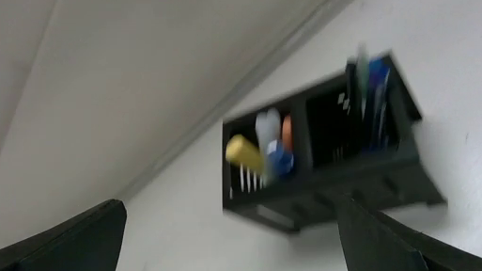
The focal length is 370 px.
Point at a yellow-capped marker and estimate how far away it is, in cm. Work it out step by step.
Position in the image: (243, 151)
Edges: (241, 166), (252, 143)
Apparent size = sqrt((252 - 241)**2 + (166 - 143)**2) = 25 px
Physical size ~ 2.6 cm
Depth = focal length * physical size / apparent size = 370 * 2.6 / 25 = 38.5 cm
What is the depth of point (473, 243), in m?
0.348
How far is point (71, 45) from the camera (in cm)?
48.3
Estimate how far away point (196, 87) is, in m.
0.616
